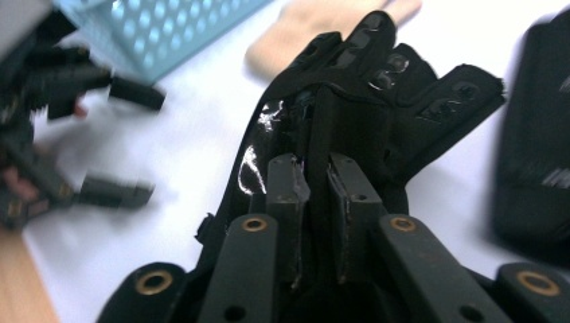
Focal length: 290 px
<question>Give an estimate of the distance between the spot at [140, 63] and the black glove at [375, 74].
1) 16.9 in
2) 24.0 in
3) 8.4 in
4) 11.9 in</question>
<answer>3) 8.4 in</answer>
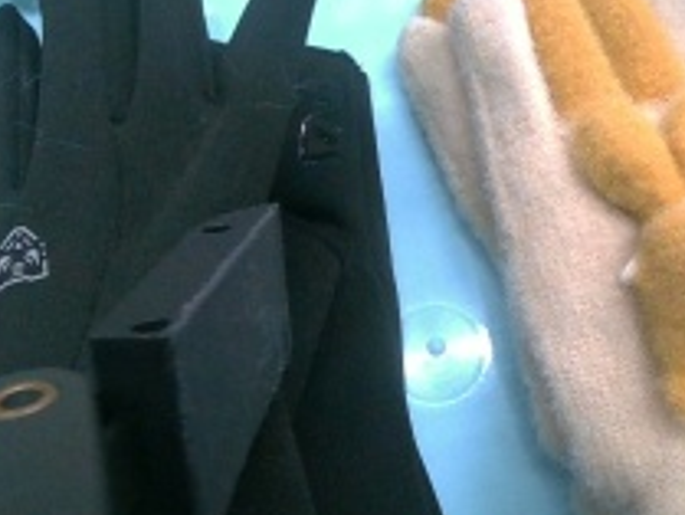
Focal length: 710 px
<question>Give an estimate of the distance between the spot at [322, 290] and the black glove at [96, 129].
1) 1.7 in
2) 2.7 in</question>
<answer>2) 2.7 in</answer>
